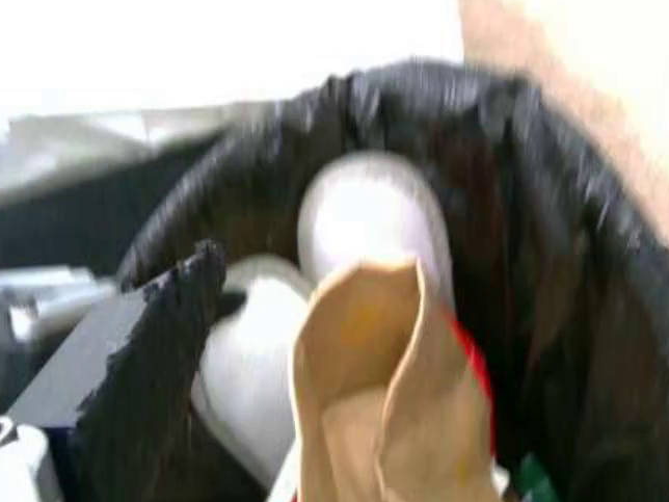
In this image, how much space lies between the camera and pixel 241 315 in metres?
0.281

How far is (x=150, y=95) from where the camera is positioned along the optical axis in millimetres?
329

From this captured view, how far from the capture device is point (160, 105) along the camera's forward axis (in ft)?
1.084

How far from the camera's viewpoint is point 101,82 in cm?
33.1

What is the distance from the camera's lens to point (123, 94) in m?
0.329

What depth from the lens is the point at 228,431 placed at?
293mm

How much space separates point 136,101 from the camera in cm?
32.9

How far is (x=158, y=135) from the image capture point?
0.347m
